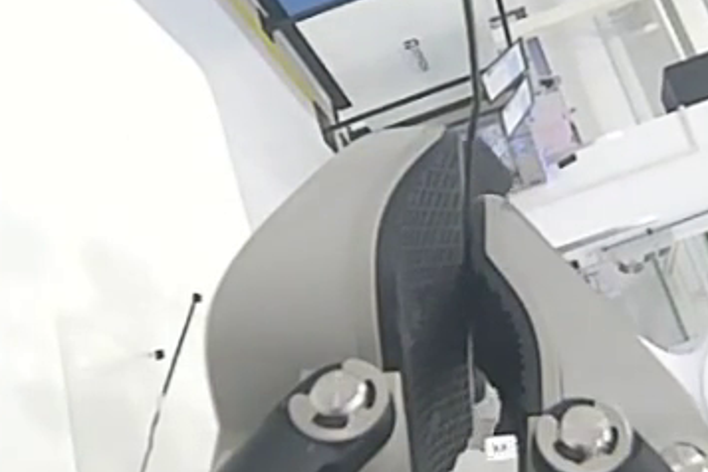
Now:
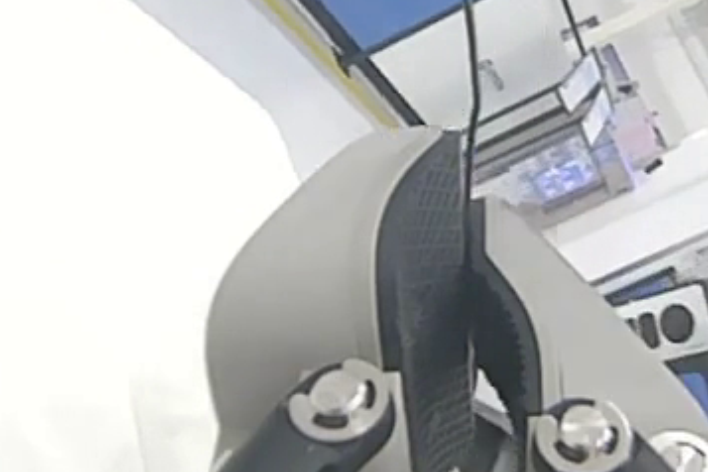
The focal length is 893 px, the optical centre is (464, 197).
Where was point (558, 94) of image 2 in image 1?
[480, 81]
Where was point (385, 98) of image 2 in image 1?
[308, 67]
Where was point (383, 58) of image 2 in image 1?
[309, 26]
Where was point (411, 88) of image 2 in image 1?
[335, 60]
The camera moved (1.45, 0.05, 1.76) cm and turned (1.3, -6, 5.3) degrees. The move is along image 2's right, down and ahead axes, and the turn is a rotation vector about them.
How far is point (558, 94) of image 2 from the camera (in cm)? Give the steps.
In image 1: (480, 81)
Lens distortion: small
Without the rotation = (480, 81) rotated by (-1.3, 6, -5.3) degrees = (564, 95)
Shift in x = 564 - 558 = 6 px, too small to triangulate
Depth by eye ≈ 391.2 cm
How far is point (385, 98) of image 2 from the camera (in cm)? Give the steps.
In image 1: (308, 67)
Lens distortion: small
Without the rotation = (308, 67) rotated by (-1.3, 6, -5.3) degrees = (393, 100)
Shift in x = 393 - 385 = 8 px, too small to triangulate
Depth by eye ≈ 385.3 cm
